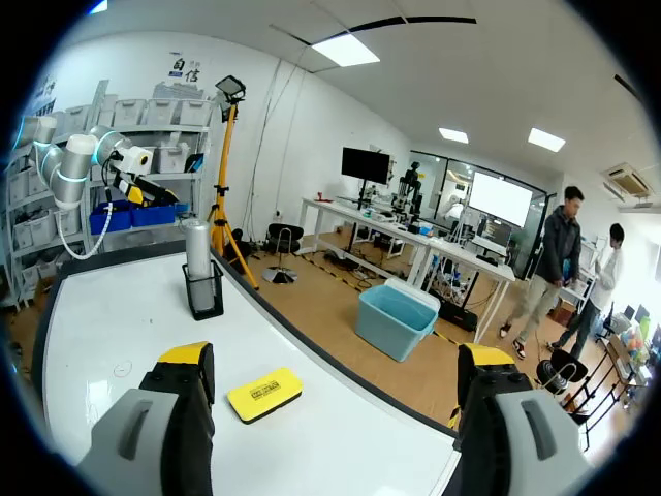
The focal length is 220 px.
Query: Camera-to-spot at (389, 111) range?
Result: approx. 11.7 ft
Query: Measure how far the spot at (151, 280) and the spot at (243, 365) are from each other.
Result: approx. 1.3 ft
Query: What's nearer the camera in this picture, the spot at (151, 280) or the spot at (351, 146)?
Result: the spot at (151, 280)
Query: Is the separation between the spot at (391, 144) and the camera under 9.4 ft?
Result: nope
Query: The spot at (398, 301) and the spot at (391, 144): distance?
Result: approx. 13.9 ft
